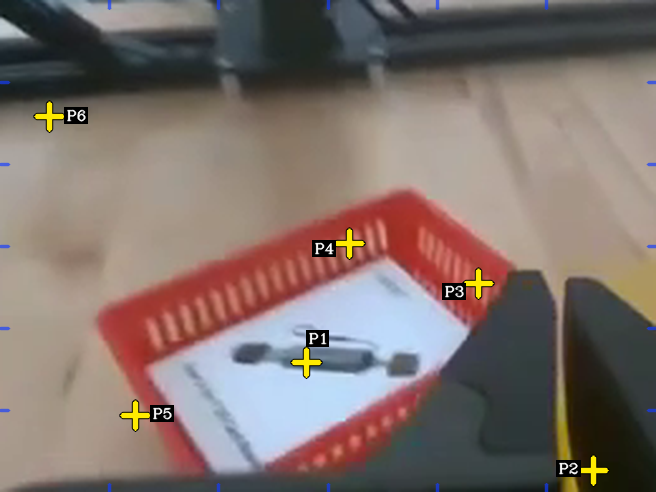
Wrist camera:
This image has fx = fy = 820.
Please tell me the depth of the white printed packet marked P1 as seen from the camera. 13.9 inches.
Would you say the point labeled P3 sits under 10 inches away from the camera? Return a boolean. False
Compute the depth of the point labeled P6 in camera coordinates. 24.8 inches.
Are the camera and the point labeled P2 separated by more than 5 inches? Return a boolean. False
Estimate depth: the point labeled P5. 15.1 inches.
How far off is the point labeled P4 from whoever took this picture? 15.7 inches.
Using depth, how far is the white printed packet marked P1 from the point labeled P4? 2.8 inches.
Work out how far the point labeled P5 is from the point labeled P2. 12.7 inches.
